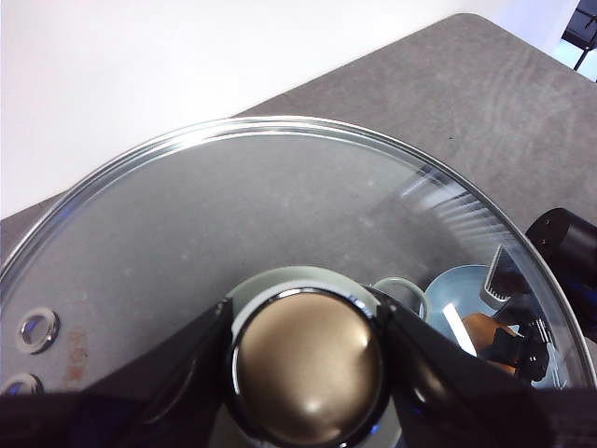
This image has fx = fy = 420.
z offset the surface at (7,274) from the surface at (342,345) (cm)	8
real distance the surface at (427,431) to the surface at (322,105) (cm)	81
range to the surface at (92,117) (cm)	65
camera range to the surface at (322,105) (cm)	85
spatial distance the surface at (7,274) to the surface at (79,305) (cm)	3
depth reading for the surface at (455,214) (cm)	22
the surface at (79,305) depth value (cm)	20
